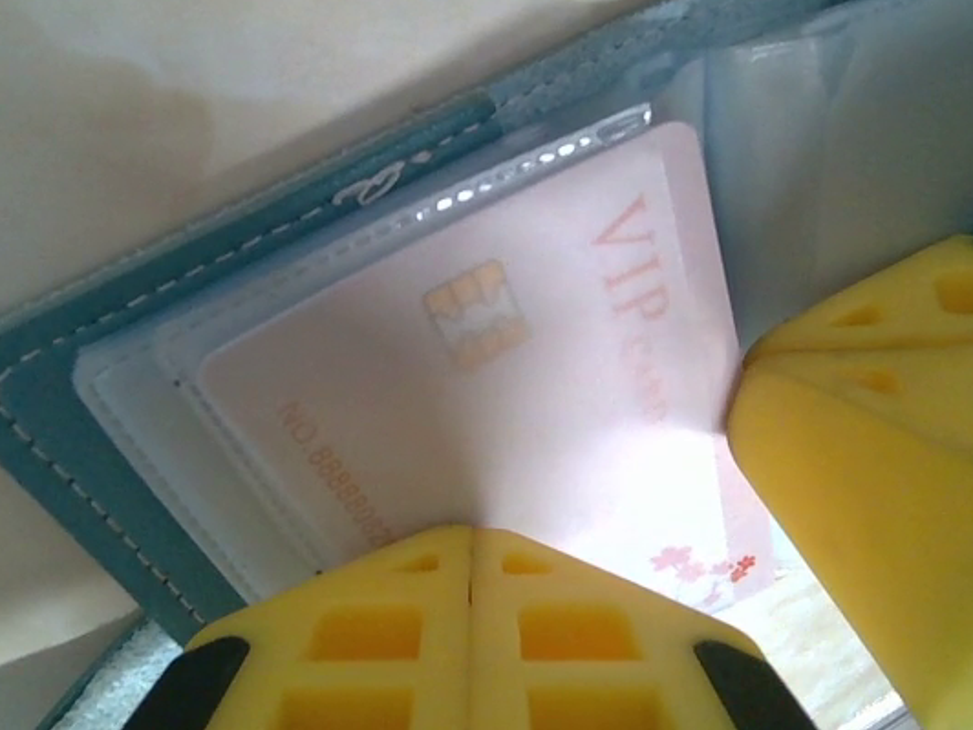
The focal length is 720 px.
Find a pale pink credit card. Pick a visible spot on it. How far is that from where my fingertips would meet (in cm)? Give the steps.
Where the fingertips would meet: at (471, 563), depth ≈ 9.4 cm
Pale pink credit card: at (523, 372), depth ≈ 8.2 cm
Forward = object depth − fingertip depth = 8.2 − 9.4 = -1.2 cm
Right of the fingertips ≈ 0.6 cm
Down from the fingertips ≈ -2.6 cm
Straight-line distance = √(forward² + right² + down²) = √((-1.2)² + 0.6² + (-2.6)²) = 2.9 cm
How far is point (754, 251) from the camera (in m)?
0.09
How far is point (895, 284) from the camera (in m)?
0.09
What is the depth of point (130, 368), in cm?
6.9
